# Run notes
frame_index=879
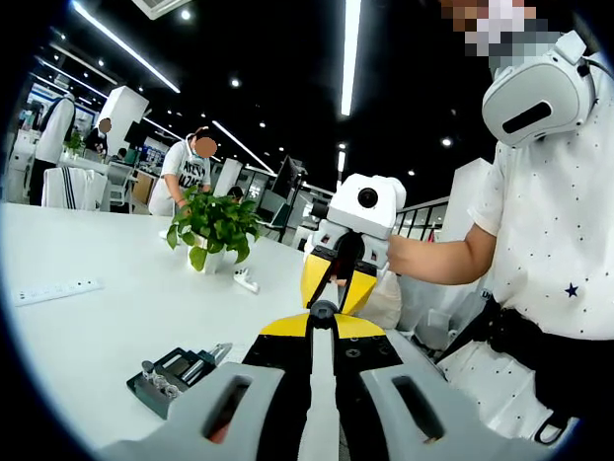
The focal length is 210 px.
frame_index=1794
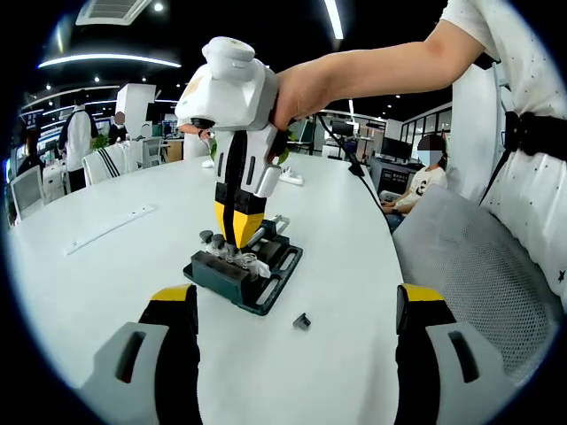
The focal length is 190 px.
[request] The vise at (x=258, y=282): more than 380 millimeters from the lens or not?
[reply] no
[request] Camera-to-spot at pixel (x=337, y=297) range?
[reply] approx. 225 millimeters
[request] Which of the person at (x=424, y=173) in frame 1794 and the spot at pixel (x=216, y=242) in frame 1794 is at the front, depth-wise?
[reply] the spot at pixel (x=216, y=242) in frame 1794
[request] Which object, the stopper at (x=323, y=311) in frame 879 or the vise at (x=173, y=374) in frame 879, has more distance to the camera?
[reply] the vise
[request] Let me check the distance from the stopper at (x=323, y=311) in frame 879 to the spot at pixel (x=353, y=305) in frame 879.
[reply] approx. 23 millimeters
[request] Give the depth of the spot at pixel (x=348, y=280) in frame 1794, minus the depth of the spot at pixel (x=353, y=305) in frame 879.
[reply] 127 millimeters
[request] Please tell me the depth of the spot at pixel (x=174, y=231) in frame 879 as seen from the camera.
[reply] approx. 592 millimeters
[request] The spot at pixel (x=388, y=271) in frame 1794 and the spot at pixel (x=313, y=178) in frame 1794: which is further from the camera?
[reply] the spot at pixel (x=313, y=178) in frame 1794
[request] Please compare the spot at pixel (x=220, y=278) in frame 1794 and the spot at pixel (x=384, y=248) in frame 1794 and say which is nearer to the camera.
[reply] the spot at pixel (x=220, y=278) in frame 1794
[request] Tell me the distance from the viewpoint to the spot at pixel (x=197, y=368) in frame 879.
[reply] approx. 238 millimeters
